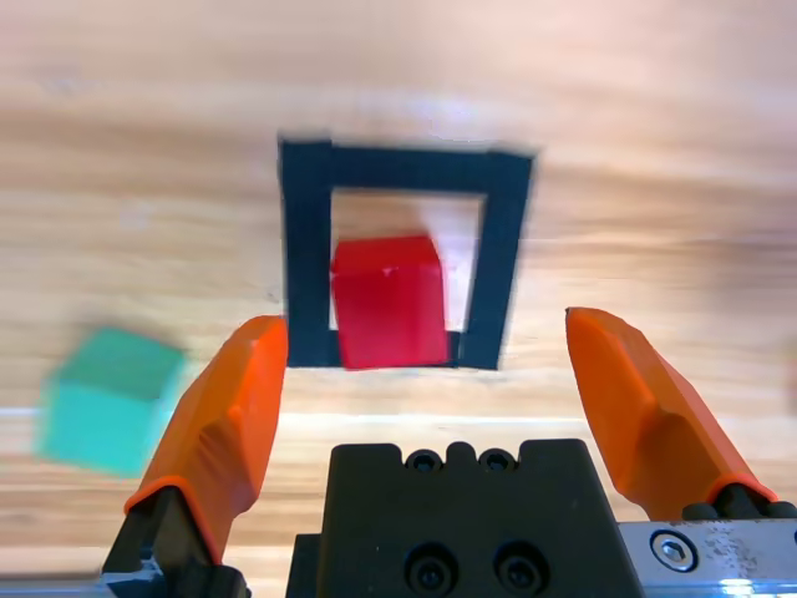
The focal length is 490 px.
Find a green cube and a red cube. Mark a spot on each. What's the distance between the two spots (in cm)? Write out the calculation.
Green cube: at (112, 398), depth ≈ 18.5 cm
Red cube: at (386, 279), depth ≈ 17.4 cm
Offset in the image plane ≈ 11.4 cm
Depth offset = 18.5 − 17.4 = 1.1 cm
Distance = √(offset in the image plane² + depth offset²) = √(11.4² + 1.1²) = 11.5 cm
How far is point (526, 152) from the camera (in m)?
0.198
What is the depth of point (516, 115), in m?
0.192
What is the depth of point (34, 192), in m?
0.191
